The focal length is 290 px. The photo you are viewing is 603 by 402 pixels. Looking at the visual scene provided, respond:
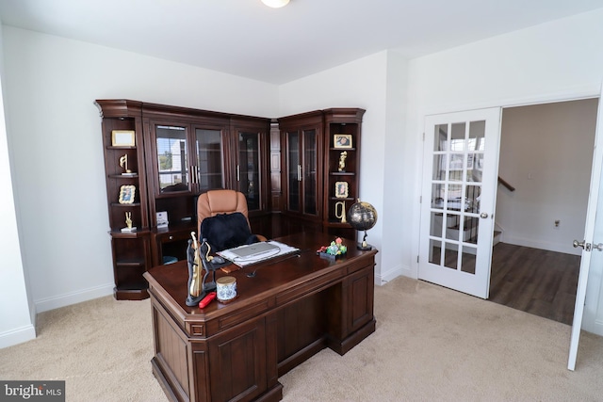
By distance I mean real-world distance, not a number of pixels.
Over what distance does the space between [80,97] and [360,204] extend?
2.98m

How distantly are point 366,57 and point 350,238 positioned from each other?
2.17 m

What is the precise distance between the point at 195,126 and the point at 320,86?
1751 mm

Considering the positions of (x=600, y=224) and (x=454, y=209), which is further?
(x=454, y=209)

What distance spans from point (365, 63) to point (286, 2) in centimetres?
156

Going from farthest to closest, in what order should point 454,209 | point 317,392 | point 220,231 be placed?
point 454,209
point 220,231
point 317,392

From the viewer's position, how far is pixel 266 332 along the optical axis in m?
1.66

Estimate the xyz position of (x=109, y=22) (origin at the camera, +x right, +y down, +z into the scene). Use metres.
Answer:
(-1.65, -1.54, 2.49)

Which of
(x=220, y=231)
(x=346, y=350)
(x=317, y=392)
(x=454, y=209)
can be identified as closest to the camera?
(x=317, y=392)

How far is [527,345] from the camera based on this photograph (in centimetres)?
234

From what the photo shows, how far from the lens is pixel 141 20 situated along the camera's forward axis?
2.46 meters

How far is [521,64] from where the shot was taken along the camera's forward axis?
2734 millimetres

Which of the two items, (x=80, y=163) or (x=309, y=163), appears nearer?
(x=80, y=163)

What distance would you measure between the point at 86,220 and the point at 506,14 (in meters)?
4.43

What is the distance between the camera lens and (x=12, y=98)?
262 cm

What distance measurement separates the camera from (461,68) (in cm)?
312

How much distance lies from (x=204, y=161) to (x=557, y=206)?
5407 mm

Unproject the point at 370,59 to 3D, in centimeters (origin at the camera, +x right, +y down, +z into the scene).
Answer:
(80, -163, 334)

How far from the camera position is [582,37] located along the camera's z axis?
2430 mm

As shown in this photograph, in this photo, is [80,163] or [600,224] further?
[80,163]

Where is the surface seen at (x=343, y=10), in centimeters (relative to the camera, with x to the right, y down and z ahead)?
(34, -154, 234)

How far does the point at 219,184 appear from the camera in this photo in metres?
3.68

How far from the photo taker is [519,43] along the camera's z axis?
2727 mm
